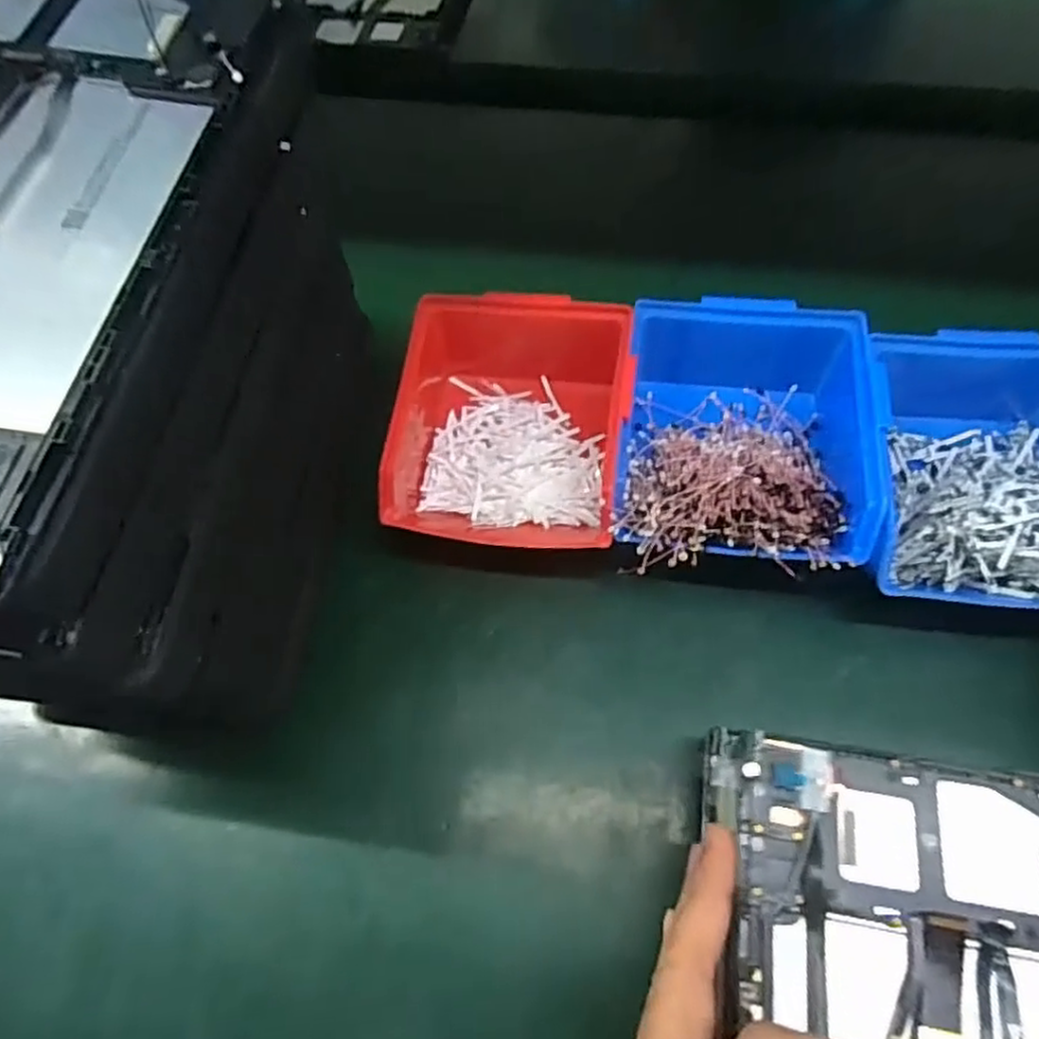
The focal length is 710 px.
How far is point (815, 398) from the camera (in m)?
0.343
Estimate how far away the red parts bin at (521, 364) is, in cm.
38.9
